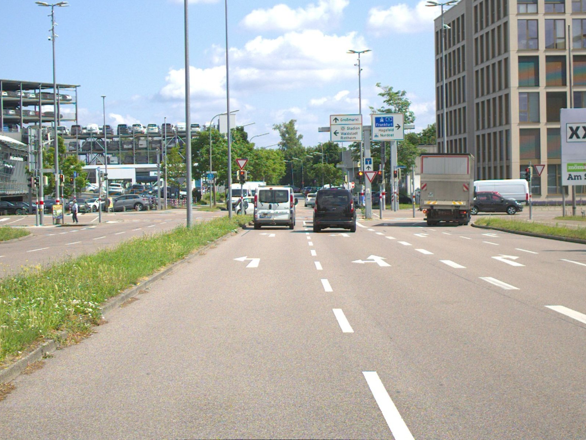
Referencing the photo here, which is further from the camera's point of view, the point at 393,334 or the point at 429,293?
the point at 429,293

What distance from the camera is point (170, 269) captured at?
2355 centimetres

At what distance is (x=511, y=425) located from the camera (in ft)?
27.8

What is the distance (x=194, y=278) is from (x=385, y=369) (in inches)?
500

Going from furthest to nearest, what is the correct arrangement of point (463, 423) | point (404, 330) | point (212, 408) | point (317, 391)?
point (404, 330)
point (317, 391)
point (212, 408)
point (463, 423)

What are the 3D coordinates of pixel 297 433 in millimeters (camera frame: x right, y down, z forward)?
(26, 1364, 8079)

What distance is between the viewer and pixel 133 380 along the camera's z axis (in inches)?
411

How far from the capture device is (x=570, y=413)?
8.89 meters

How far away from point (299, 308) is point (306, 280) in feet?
19.1

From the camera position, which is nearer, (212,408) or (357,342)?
(212,408)

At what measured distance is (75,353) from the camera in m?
12.1

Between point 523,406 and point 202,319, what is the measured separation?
7037 millimetres

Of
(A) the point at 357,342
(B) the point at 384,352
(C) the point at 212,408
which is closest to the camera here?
(C) the point at 212,408

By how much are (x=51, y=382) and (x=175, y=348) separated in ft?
8.10

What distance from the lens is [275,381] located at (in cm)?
1047

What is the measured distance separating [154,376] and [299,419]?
2.44 m

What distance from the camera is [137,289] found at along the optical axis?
18.9 meters

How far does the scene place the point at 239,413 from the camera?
8.81 meters

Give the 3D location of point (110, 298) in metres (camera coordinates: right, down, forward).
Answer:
(-2.37, 1.01, 16.27)

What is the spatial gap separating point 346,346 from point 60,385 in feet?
11.7

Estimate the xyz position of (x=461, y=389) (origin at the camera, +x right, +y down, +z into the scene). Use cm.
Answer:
(134, 134, 999)

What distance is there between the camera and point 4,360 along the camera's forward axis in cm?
1027

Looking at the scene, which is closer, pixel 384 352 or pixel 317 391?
pixel 317 391
